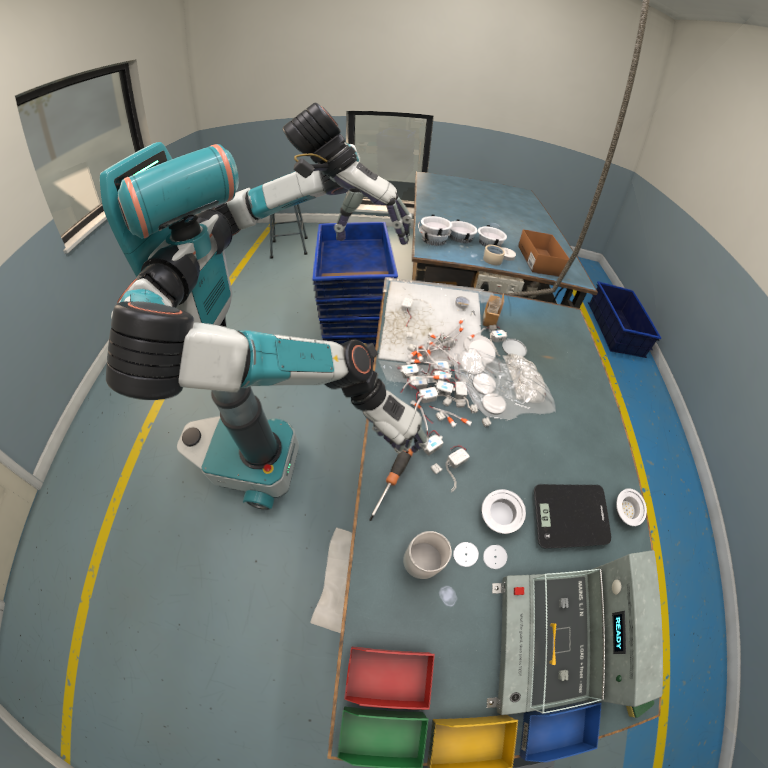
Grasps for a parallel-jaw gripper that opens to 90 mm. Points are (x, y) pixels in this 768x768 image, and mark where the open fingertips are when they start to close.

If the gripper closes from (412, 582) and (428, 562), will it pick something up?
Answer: Yes

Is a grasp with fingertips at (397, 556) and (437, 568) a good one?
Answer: No

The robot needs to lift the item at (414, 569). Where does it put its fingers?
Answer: [[412, 544], [417, 580]]

